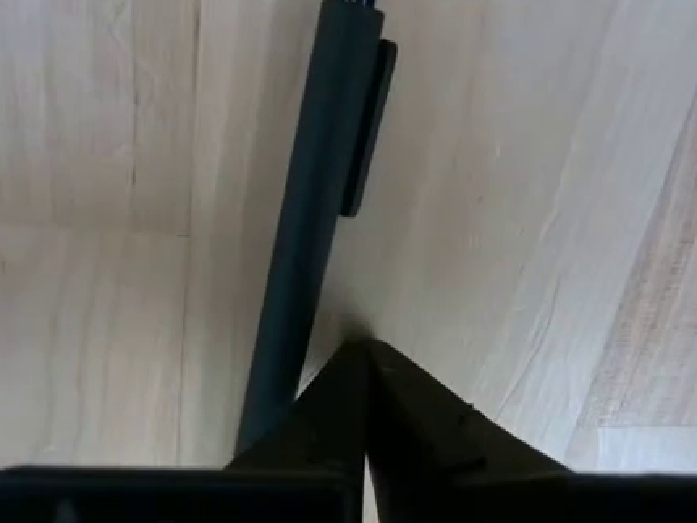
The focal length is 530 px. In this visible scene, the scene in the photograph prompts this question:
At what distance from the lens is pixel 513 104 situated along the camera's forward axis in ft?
0.33

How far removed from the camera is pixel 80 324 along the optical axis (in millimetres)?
93

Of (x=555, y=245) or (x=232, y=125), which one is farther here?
(x=555, y=245)

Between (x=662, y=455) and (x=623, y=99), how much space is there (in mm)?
97

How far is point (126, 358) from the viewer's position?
9.8cm

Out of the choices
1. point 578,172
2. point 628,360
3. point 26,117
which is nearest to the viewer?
point 26,117

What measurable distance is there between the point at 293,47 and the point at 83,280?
55 mm

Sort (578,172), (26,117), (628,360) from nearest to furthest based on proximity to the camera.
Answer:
(26,117)
(578,172)
(628,360)

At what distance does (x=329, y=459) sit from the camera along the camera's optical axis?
0.192ft

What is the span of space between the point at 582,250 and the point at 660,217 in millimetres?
19

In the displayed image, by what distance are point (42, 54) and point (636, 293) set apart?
127 millimetres

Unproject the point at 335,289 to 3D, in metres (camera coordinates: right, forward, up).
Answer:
(-0.003, 0.103, -0.005)

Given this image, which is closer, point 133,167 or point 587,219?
point 133,167

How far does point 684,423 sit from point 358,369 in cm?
10.5

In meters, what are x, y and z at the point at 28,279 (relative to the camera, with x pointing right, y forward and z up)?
(-0.057, 0.088, -0.003)

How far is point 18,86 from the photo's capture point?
0.257ft

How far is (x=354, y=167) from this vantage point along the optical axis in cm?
9.2

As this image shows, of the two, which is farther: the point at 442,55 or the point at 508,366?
the point at 508,366

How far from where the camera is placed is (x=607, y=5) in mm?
98

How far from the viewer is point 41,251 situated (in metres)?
0.09

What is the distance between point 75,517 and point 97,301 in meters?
0.07

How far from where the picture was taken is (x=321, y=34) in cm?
8.4

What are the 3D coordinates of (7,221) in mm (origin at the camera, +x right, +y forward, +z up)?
(-58, 84, 7)
